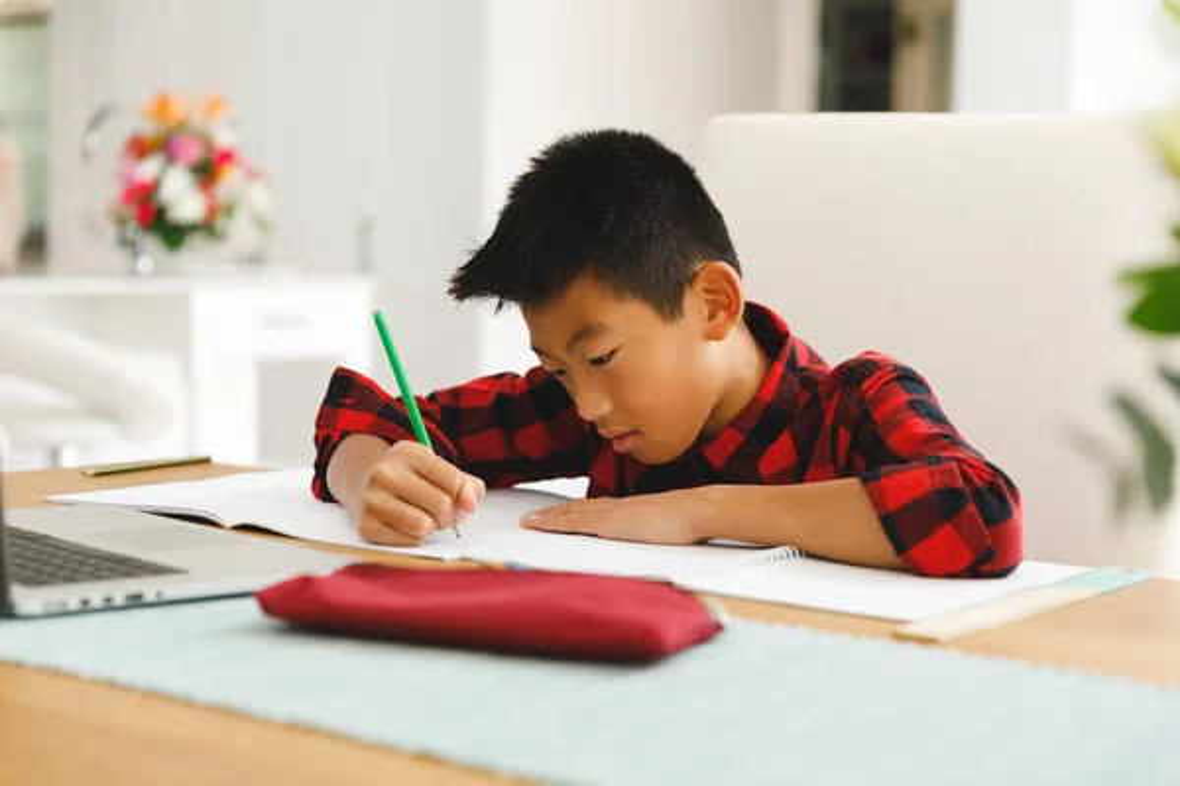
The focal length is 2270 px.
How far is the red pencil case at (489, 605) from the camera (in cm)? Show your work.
Edge pixels: (258, 590), (721, 631)
Actual span ≈ 21.2 cm
Apparent span = √((721 − 258)² + (631 − 590)²) = 465 px
Depth = focal length × actual span / apparent span = 2270 × 21.2 / 465 = 103.5 cm
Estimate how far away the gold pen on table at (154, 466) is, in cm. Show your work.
Edge pixels: (83, 473), (211, 458)
Actual span ≈ 9.9 cm
Apparent span = √((211 − 83)² + (473 − 458)²) = 129 px
Depth = focal length × actual span / apparent span = 2270 × 9.9 / 129 = 174.2 cm
